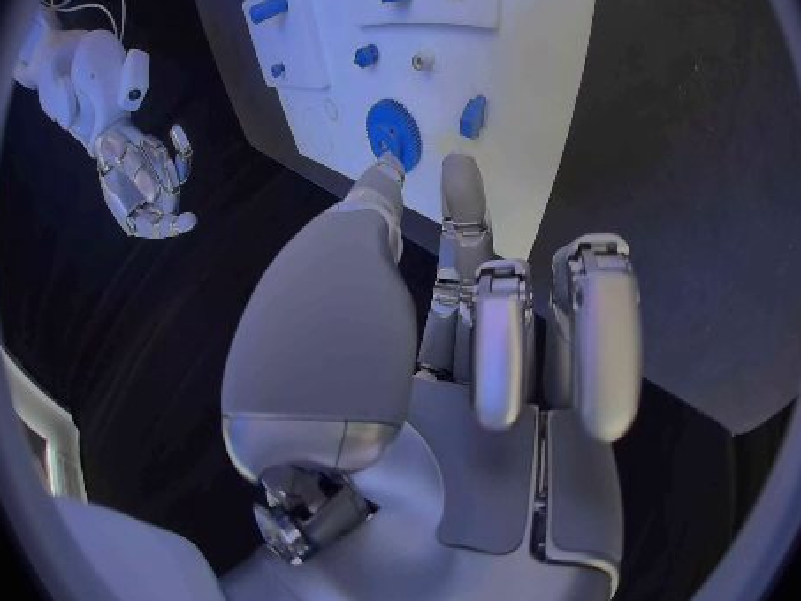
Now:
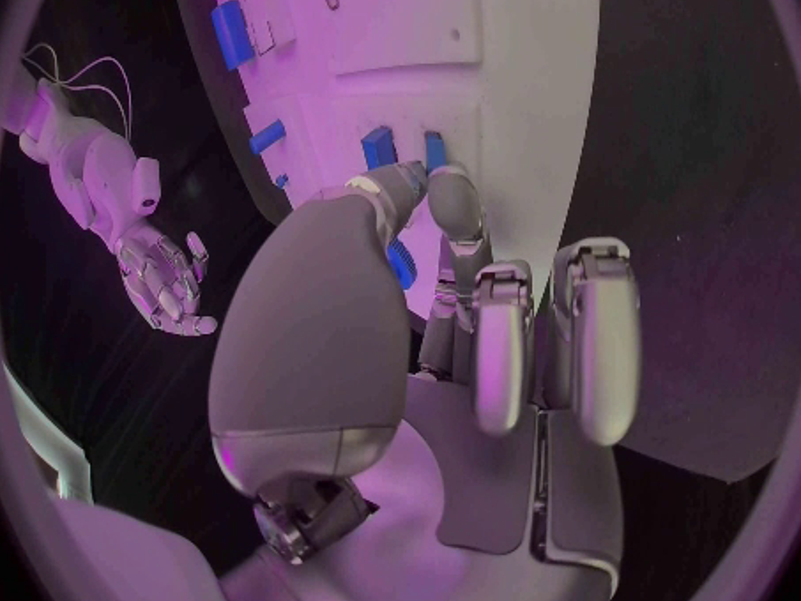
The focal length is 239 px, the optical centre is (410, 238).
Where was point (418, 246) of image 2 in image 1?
[426, 107]
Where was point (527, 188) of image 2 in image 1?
[551, 4]
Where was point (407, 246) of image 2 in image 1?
[414, 111]
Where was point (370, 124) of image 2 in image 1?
out of view
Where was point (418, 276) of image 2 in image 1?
[423, 152]
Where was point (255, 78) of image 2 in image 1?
out of view
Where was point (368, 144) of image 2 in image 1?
out of view
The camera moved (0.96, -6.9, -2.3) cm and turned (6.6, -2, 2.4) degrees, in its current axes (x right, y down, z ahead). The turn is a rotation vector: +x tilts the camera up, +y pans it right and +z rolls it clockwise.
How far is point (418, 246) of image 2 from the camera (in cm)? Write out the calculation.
Match in image 1: (426, 107)
Lens distortion: too large to triangulate
Depth by eye ~ 21.0 cm
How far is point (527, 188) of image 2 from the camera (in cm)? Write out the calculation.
Match in image 1: (551, 4)
Lens distortion: too large to triangulate
Depth by eye ~ 12.0 cm
